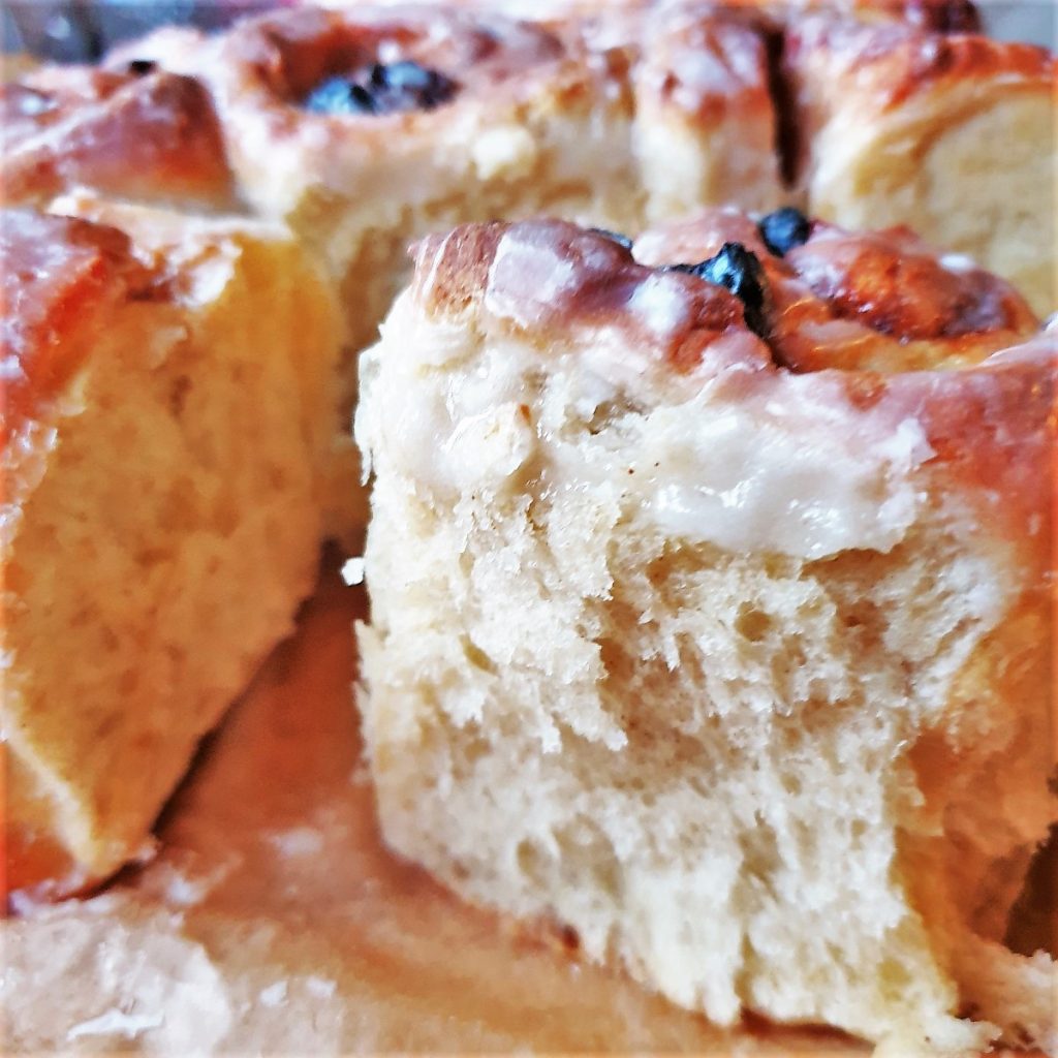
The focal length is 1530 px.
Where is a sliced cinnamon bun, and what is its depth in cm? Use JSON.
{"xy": [724, 610], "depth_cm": 11.4}
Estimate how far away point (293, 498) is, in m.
0.166
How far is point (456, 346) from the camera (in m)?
0.116
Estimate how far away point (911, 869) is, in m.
0.123
